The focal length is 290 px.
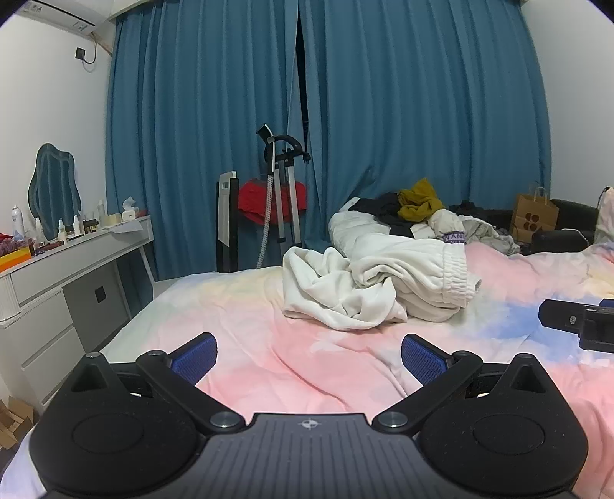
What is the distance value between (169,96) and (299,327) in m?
1.645

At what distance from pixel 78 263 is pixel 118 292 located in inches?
32.24

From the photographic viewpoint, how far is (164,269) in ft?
5.995

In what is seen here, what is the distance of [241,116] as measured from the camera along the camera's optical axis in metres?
1.480

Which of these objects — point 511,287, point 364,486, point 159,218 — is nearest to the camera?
point 364,486

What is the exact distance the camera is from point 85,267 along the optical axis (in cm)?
112.3

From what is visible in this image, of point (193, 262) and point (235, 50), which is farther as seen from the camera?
point (193, 262)

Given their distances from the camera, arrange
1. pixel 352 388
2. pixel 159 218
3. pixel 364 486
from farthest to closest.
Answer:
pixel 159 218 → pixel 352 388 → pixel 364 486

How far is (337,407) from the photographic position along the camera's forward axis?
322 millimetres

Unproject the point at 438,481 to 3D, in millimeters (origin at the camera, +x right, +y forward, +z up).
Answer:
(25, 42, -42)

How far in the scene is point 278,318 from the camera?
1.740 ft

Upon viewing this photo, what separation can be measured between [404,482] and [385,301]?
423 mm

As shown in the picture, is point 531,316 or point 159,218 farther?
point 159,218

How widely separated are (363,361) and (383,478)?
368 mm

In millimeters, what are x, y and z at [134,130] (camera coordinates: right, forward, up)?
(-1090, 1432, 837)

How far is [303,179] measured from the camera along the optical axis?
1643 millimetres

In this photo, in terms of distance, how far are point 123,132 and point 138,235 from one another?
0.672 m

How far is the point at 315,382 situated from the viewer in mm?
361

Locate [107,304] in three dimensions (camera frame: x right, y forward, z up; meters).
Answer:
(-1.418, 1.677, -0.265)

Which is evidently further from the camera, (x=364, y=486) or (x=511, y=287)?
(x=511, y=287)

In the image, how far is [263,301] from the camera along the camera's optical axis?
597 millimetres

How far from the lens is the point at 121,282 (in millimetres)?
1823

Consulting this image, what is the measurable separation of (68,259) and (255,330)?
1.139 m
